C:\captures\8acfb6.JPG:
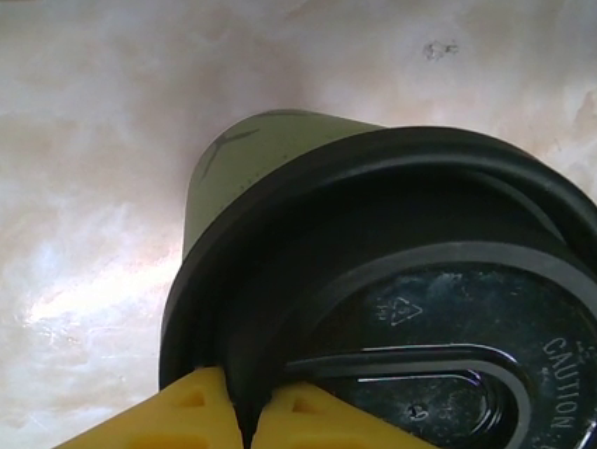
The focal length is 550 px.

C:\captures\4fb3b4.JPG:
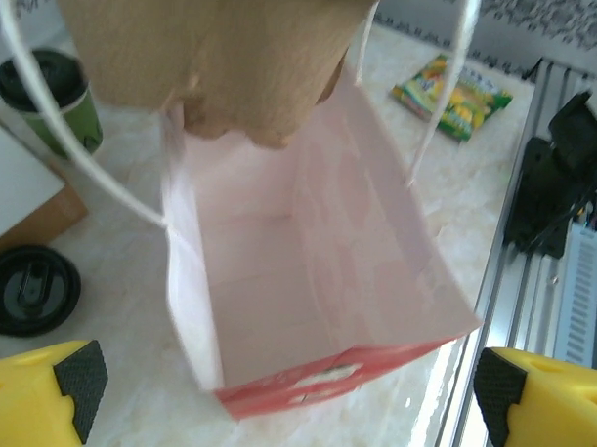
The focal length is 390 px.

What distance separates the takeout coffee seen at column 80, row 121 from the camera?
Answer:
16.9 inches
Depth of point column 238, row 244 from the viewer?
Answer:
17.7 inches
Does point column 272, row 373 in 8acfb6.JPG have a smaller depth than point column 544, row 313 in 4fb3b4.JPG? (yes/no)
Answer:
yes
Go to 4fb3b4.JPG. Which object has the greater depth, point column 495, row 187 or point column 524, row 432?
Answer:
point column 495, row 187
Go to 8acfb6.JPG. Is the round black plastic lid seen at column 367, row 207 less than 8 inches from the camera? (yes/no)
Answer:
yes
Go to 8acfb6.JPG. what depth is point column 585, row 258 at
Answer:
4.1 inches
